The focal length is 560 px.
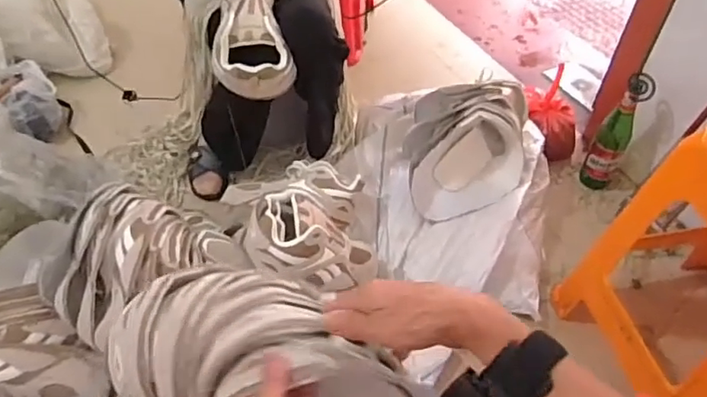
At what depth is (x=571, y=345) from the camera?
1.106m

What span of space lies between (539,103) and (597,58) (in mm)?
487

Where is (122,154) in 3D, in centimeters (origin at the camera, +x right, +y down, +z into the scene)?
(-54.4, -10.5, 133.3)

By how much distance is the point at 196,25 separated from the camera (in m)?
1.178

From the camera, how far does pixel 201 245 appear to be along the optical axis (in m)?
0.865

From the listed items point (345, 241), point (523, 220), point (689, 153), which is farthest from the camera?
point (523, 220)

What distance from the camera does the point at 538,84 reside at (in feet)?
5.347

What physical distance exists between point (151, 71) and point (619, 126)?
4.218 feet

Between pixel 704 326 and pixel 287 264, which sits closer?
pixel 287 264

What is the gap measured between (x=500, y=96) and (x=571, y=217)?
0.372 m

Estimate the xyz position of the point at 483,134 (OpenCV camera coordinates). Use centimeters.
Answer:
(28.0, -13.9, 118.6)

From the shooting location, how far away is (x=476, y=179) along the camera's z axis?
119.4cm

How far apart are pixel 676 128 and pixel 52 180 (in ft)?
4.417

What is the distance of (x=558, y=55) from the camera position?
1747mm

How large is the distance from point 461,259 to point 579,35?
1.230 m

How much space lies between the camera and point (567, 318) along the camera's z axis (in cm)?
110.5

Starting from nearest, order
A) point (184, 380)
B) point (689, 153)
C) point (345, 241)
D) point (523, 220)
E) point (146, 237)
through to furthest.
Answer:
point (184, 380)
point (689, 153)
point (146, 237)
point (345, 241)
point (523, 220)

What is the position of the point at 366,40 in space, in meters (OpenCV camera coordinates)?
(0.045, -0.517, 1.799)

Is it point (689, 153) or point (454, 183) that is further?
point (454, 183)

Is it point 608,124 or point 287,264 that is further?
point 608,124

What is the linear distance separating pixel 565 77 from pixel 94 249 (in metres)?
1.352

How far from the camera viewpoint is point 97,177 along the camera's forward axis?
4.212 ft

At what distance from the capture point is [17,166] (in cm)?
114.7
